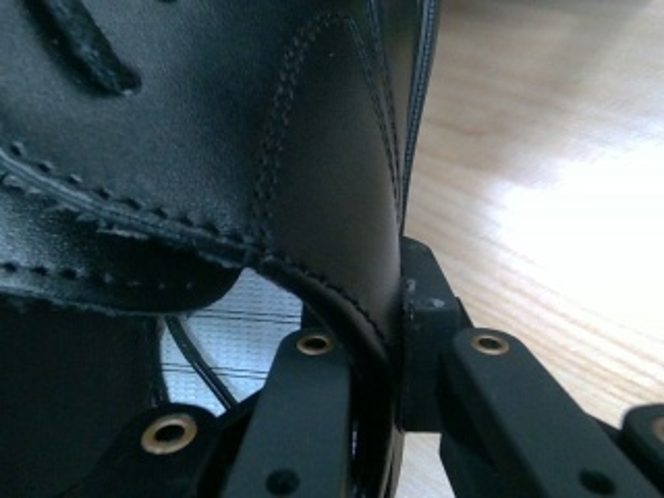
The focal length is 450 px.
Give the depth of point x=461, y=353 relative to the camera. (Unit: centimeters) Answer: 7.0 centimeters
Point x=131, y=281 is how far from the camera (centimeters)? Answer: 5.4 centimeters
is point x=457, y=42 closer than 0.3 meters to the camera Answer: yes
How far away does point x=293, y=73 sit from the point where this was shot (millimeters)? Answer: 61 millimeters
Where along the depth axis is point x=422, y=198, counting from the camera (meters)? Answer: 0.220 meters
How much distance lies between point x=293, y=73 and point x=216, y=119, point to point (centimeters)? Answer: 1.4 centimeters
